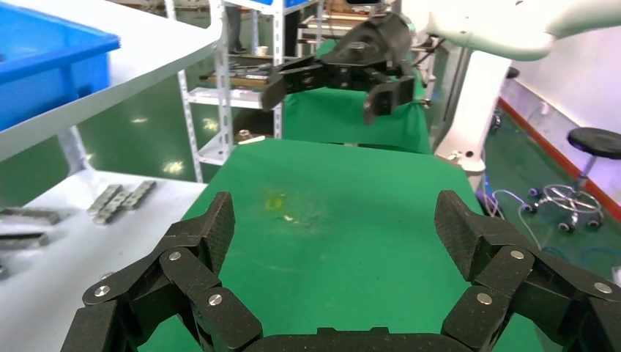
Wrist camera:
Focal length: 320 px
Is the surface at (x=297, y=208) more in the foreground than the surface at (x=566, y=204)?
Yes

What's the depth to the surface at (x=561, y=196)? Roughly is fine.
Approximately 2.19m

I want to know how far the surface at (x=599, y=67) is from the surface at (x=566, y=204). Roughly is fine.
Approximately 1.15m

